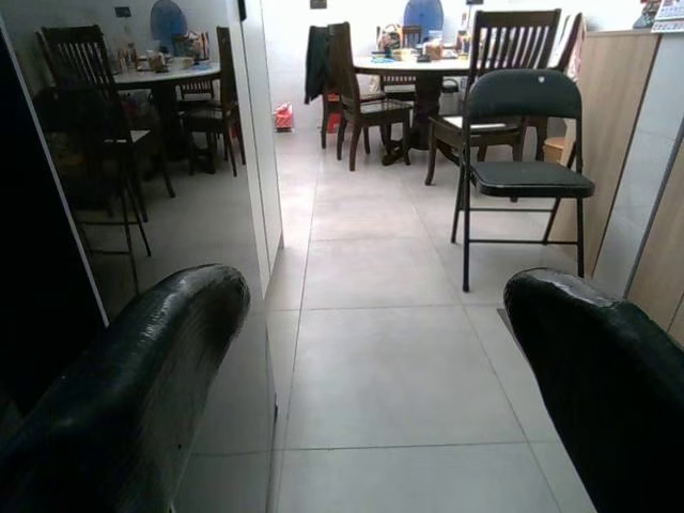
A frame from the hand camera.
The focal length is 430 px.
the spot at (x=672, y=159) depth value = 47 inches
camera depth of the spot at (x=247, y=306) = 4 inches
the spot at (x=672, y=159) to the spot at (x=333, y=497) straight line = 50 inches
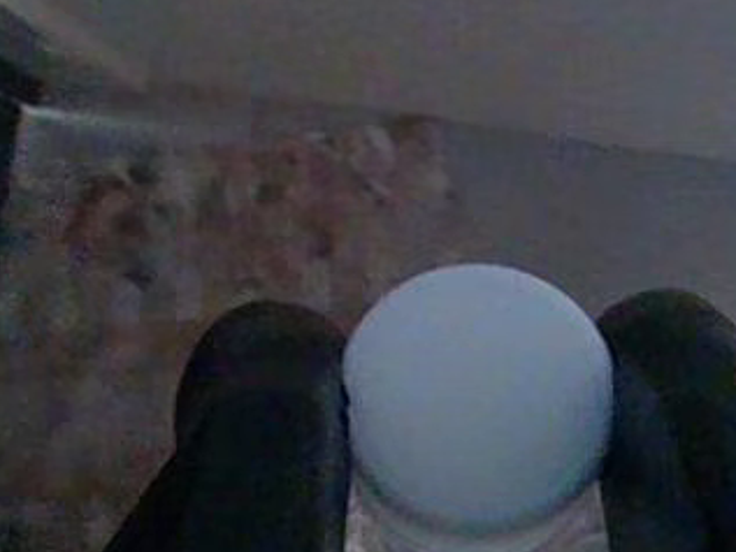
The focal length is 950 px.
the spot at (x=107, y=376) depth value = 27 inches
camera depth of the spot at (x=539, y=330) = 4 inches
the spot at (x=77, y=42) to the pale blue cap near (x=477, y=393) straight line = 24 inches
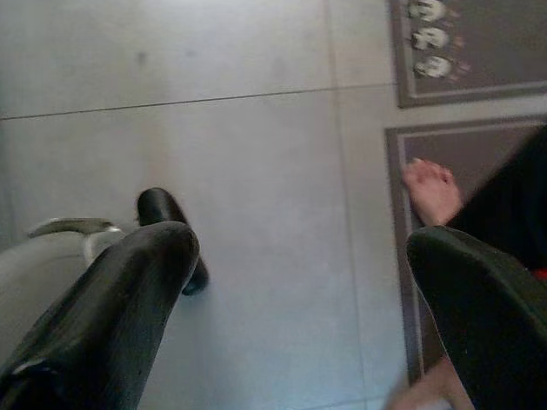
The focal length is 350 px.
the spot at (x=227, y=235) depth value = 24 inches
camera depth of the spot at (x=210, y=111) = 23 inches
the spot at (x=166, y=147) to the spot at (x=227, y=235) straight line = 7 inches
